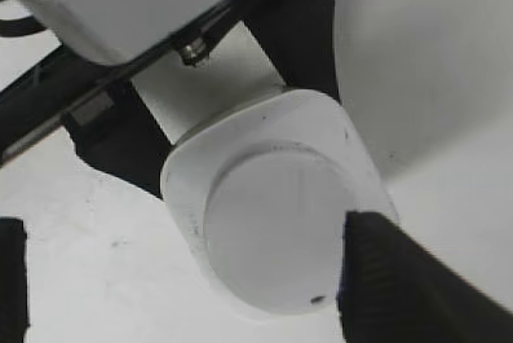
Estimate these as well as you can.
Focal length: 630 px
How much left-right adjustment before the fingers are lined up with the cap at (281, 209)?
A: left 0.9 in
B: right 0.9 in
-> B
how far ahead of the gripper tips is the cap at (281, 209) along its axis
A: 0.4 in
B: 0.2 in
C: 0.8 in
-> C
